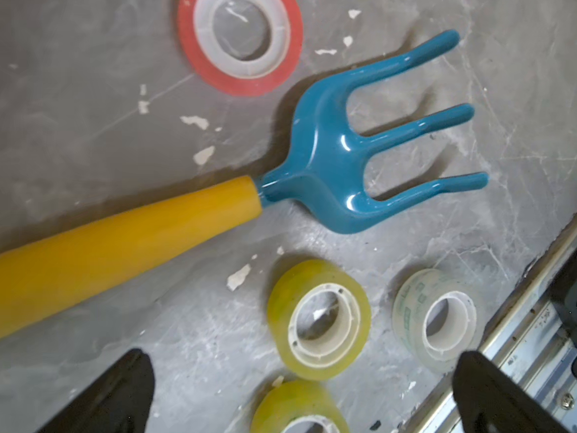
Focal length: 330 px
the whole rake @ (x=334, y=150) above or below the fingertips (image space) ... above
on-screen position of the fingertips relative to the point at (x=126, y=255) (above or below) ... below
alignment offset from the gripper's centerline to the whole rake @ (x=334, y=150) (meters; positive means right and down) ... +0.017, -0.030
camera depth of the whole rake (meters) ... 0.156
